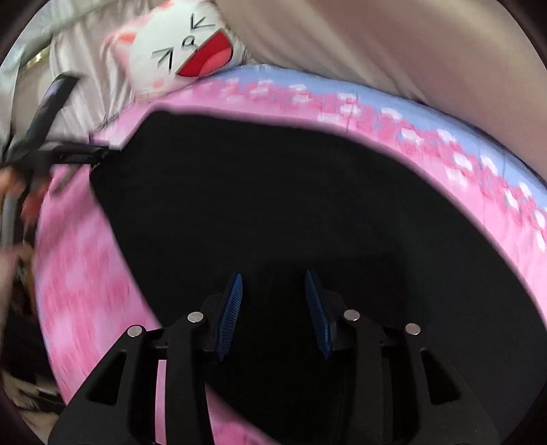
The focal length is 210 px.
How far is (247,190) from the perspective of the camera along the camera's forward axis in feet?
0.583

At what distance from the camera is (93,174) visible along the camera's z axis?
244 mm

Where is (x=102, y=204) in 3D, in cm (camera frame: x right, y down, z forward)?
(-20.8, -2.5, 20.1)

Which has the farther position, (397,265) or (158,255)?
(158,255)

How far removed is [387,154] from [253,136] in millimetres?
150

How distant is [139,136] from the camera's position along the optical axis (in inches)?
11.00

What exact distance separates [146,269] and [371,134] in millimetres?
279

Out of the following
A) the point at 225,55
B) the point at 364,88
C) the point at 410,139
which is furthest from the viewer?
the point at 225,55

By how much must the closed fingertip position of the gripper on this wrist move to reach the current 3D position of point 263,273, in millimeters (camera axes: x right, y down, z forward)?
(-6, -6, 3)

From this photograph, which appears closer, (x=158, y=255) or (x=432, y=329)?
(x=432, y=329)

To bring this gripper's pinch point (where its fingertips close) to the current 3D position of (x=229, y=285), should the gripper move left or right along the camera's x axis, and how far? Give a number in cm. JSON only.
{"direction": "left", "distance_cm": 2.2}

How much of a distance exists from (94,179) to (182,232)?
0.745 feet

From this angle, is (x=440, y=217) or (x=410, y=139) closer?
(x=440, y=217)

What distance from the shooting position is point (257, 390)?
0.297 feet

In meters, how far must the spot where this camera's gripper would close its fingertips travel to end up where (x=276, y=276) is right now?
0.005

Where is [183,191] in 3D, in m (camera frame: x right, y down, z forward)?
(-0.083, -0.031, 0.188)

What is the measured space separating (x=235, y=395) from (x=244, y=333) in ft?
0.130

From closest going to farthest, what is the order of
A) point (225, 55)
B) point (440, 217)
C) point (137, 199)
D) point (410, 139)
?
point (440, 217), point (137, 199), point (410, 139), point (225, 55)

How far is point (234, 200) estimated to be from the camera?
172 mm

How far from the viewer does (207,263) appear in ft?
0.463

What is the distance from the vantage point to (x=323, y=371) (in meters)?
0.093

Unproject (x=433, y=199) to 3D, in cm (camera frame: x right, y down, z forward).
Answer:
(14.7, -2.3, 15.2)

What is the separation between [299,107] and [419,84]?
22.2cm

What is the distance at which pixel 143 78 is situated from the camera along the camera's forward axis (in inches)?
16.21

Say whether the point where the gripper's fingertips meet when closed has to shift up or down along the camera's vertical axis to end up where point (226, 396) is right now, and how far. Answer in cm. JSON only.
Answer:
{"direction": "down", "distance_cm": 5.9}

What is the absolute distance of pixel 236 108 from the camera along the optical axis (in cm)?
30.9

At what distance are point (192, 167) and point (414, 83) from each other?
14.84 inches
